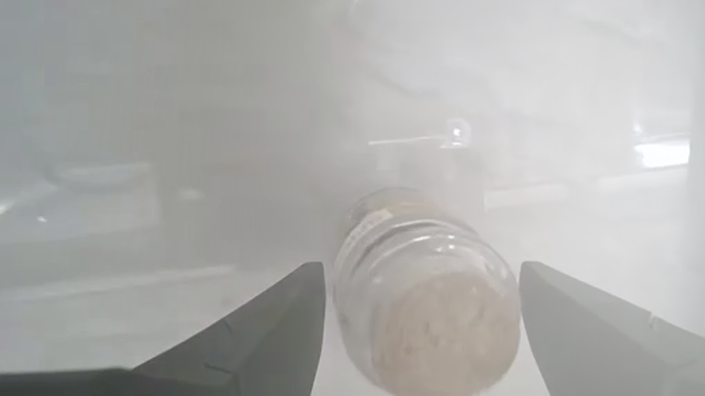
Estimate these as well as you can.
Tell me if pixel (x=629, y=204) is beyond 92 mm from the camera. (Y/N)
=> Y.
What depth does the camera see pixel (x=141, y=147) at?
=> 135 mm.
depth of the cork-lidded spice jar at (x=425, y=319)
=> 88 mm.
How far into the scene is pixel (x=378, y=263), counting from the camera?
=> 99 mm.
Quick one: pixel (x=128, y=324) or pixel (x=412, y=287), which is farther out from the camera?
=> Pixel (x=128, y=324).
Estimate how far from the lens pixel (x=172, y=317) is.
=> 145 mm.
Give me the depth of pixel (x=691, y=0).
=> 143 mm.
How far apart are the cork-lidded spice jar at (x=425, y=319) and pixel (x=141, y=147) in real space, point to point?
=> 97 mm.
